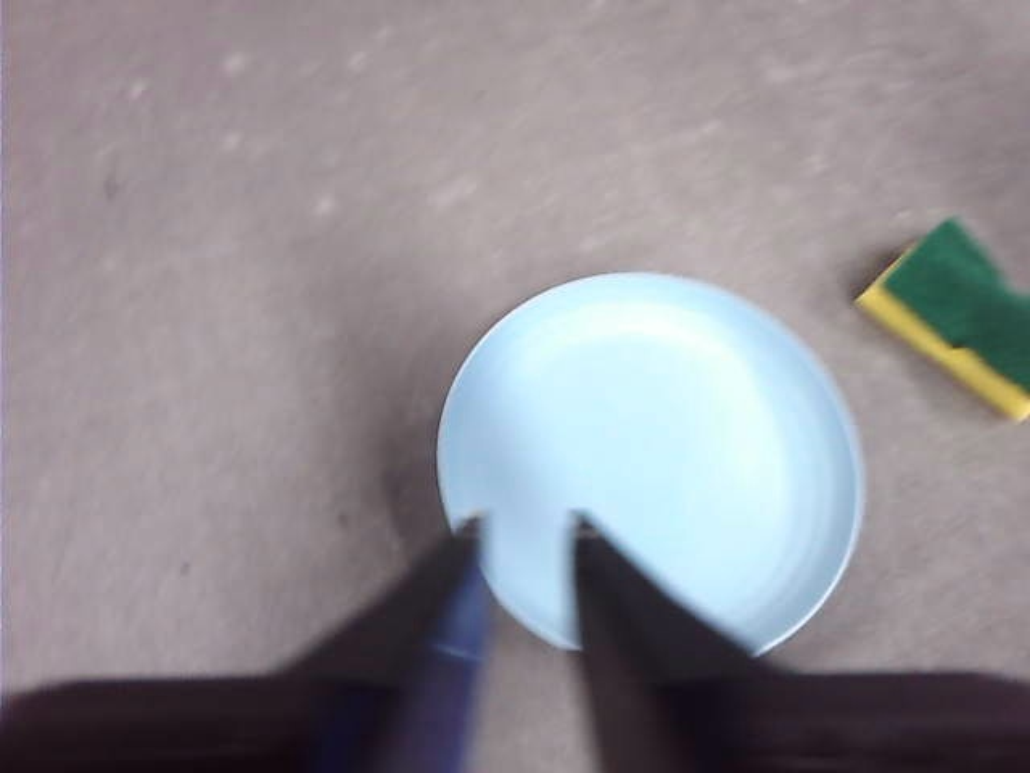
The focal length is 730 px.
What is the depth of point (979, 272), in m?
0.387
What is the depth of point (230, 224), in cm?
44.2
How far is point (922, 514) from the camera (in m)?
0.366
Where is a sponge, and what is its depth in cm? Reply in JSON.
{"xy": [942, 297], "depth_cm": 39.1}
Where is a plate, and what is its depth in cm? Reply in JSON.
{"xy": [641, 401], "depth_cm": 38.7}
